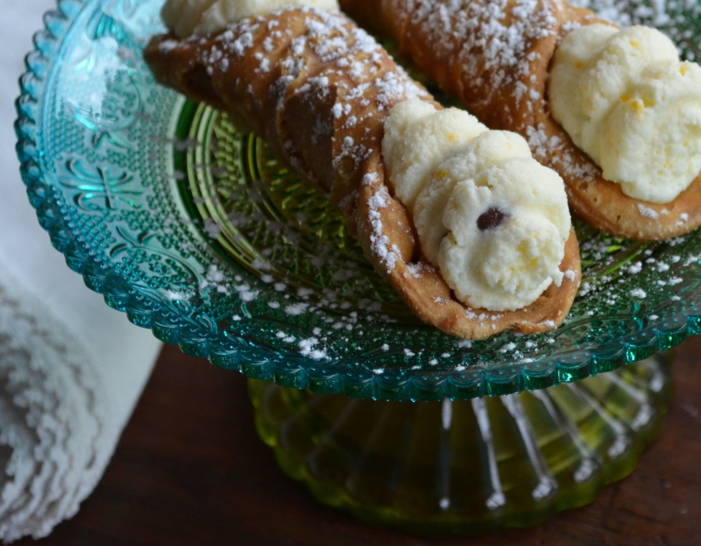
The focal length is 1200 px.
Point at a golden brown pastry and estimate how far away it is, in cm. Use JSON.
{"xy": [340, 142], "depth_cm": 28.5}
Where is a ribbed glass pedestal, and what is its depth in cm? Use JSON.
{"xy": [466, 450], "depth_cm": 34.8}
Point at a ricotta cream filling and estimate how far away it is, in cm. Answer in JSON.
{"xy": [476, 205], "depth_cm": 26.1}
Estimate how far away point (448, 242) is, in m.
0.263
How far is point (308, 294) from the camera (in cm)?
28.4
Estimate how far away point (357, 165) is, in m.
0.281
